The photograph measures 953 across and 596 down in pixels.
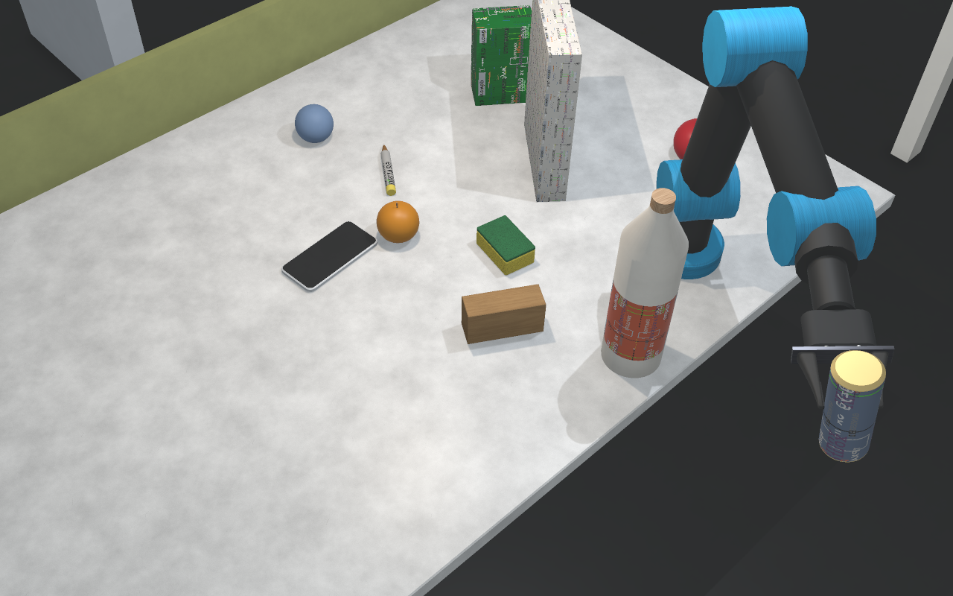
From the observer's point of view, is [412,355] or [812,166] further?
[412,355]

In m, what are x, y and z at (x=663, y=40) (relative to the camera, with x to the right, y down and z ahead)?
(0.581, -0.801, 3.227)

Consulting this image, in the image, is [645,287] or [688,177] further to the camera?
[688,177]

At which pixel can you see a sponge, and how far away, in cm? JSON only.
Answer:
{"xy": [505, 245], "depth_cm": 160.4}

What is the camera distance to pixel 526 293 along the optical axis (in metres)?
1.50

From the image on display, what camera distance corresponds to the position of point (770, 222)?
1306mm

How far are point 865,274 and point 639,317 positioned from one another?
1.40m

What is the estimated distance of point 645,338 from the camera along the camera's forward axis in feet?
4.65

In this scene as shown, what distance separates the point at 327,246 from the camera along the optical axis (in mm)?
1635

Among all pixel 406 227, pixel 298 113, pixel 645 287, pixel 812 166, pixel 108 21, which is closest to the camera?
pixel 812 166

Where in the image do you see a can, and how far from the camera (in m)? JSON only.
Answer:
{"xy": [851, 405], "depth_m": 1.052}

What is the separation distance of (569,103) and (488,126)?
30.4cm

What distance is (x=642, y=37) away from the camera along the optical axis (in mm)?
3236

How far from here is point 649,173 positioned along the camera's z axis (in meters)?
1.78

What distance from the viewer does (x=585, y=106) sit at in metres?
1.90

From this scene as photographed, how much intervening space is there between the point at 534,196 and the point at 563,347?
1.071 feet

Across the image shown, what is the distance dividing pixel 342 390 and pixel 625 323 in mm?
405

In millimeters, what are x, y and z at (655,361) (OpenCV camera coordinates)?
(254, 90, 1470)

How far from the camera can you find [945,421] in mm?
2278
